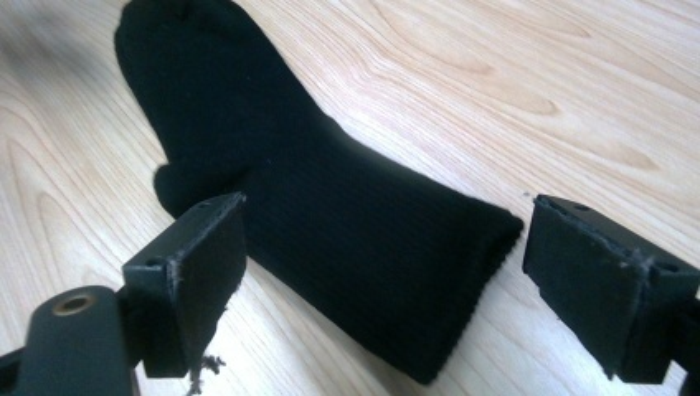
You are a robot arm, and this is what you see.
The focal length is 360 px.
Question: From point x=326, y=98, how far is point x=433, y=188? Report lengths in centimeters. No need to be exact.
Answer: 9 cm

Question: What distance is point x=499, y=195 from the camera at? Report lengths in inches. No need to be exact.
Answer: 7 in

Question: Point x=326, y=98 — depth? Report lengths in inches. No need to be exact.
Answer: 8 in

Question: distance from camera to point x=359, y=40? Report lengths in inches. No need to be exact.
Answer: 9 in

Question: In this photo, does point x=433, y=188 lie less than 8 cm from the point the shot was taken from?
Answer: nope

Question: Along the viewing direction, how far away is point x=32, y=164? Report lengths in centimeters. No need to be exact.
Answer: 20 cm

